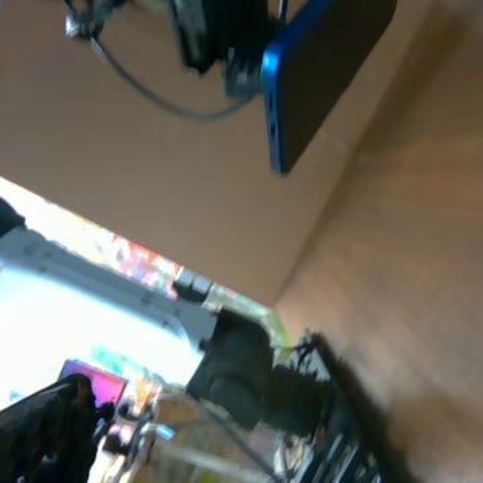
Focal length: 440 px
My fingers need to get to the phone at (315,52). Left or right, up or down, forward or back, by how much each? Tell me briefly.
0.003 m right, 0.067 m up and 0.131 m forward in the gripper frame.
